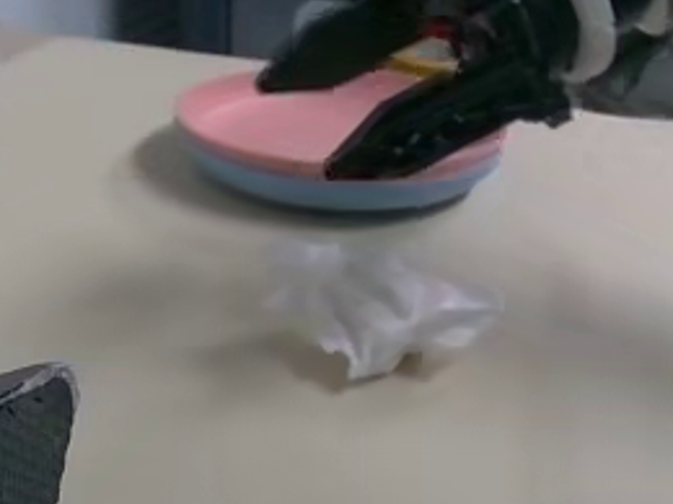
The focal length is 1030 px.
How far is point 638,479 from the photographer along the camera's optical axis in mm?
339

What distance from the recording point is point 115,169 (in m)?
0.573

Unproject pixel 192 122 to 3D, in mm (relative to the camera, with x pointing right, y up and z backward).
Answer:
(-78, 70, -563)

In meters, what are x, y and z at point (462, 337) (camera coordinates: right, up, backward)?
(0.050, -0.035, -0.408)

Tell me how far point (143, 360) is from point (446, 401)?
0.386 ft

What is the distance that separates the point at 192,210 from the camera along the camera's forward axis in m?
0.524

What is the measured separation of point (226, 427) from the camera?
35.9 centimetres

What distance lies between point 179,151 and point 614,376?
1.001 ft

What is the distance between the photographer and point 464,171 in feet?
1.744

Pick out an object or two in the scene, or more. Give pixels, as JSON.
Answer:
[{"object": "light blue plate", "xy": [340, 192]}, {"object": "salmon pink plate", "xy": [283, 120]}]

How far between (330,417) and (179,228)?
0.172m

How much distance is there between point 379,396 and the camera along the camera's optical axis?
1.239ft

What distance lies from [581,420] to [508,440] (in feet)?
0.103

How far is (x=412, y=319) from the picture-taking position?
40.5 cm

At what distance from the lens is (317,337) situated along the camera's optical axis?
1.293ft
